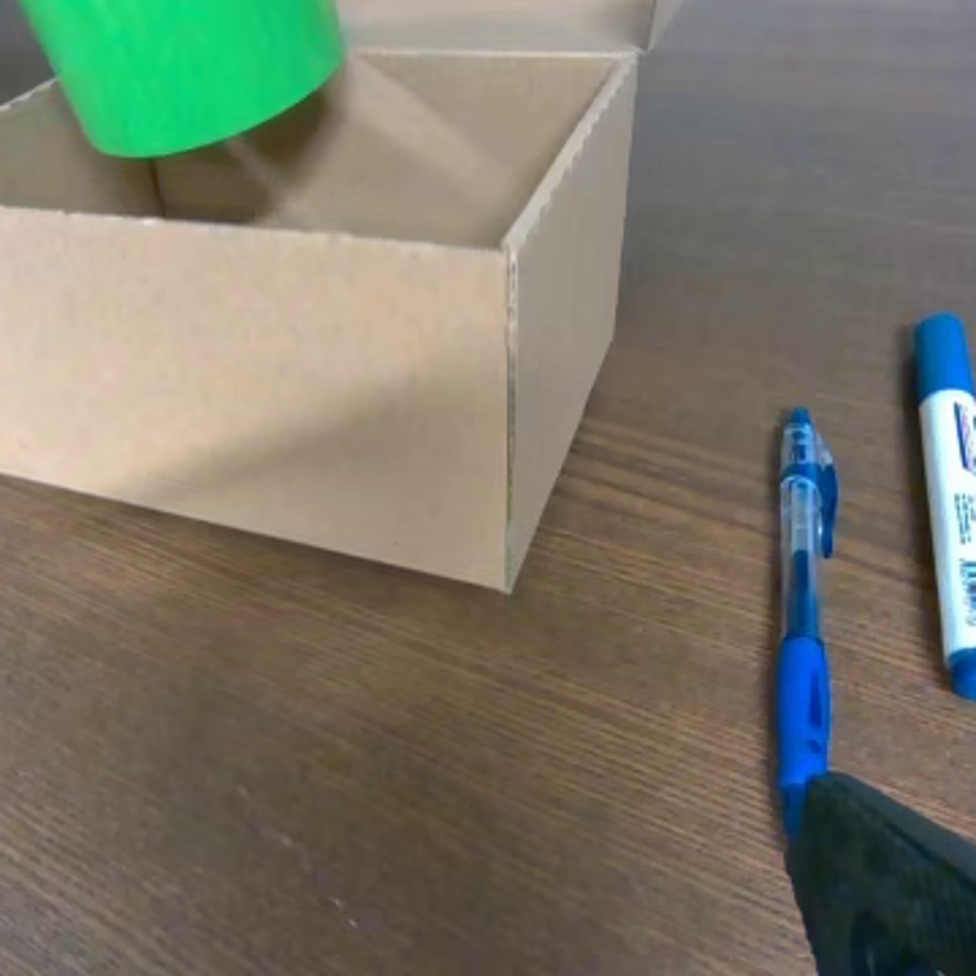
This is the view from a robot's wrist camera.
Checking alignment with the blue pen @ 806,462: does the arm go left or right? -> The blue pen @ 806,462 is positioned to the gripper's right.
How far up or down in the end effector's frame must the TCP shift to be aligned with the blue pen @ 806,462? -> The TCP, moving up or down in gripper coordinates to center on the blue pen @ 806,462, needs to go 1.3 inches down.
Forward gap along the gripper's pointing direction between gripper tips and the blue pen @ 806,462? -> In the pointing direction, the distance still to close between the jaws and the blue pen @ 806,462 is 6.8 inches.
